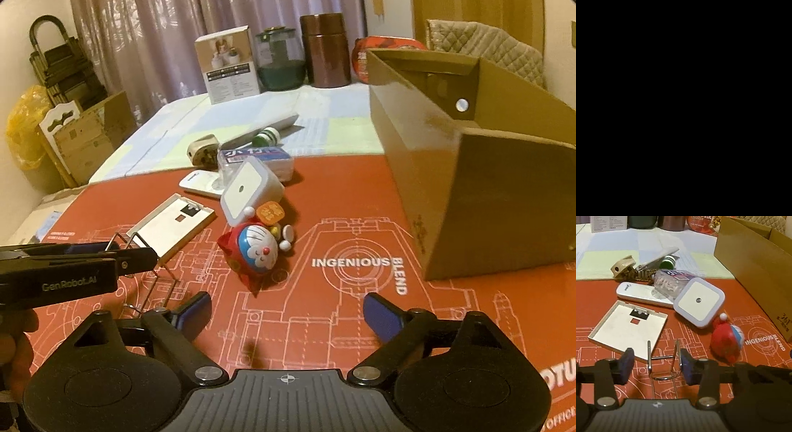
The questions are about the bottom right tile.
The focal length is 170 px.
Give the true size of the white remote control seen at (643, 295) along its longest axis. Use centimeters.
8.7

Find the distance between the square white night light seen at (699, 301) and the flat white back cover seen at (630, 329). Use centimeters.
10.7

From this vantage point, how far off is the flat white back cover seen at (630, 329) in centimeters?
24.6

